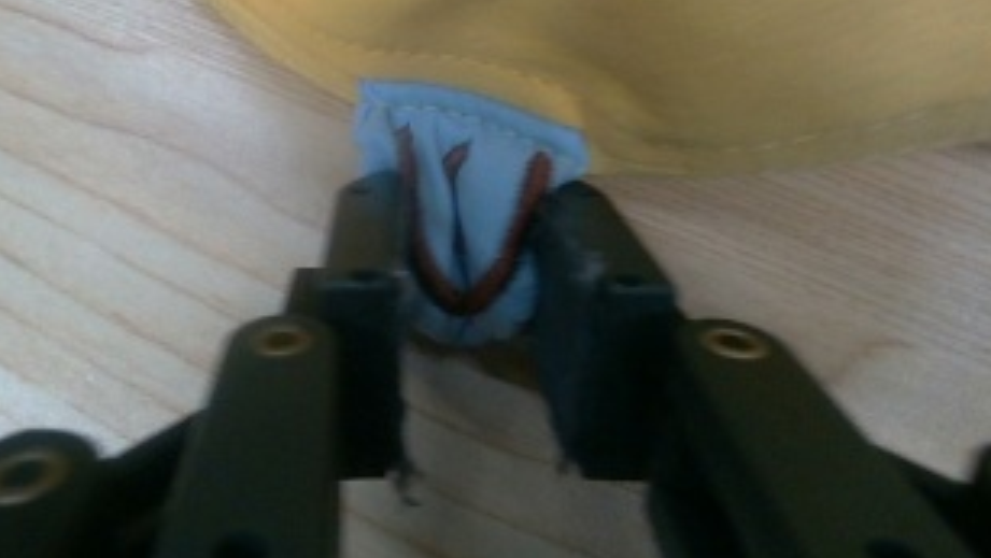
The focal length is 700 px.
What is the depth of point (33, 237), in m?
0.12
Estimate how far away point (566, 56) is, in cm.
9.7
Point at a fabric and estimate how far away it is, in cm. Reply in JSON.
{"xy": [485, 159], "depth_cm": 9.2}
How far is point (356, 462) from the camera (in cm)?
8.0
